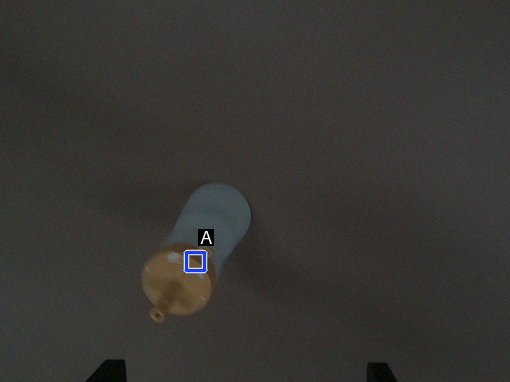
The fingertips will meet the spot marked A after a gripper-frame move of 4.3 cm left, 1.9 cm up and 11.7 cm forward.
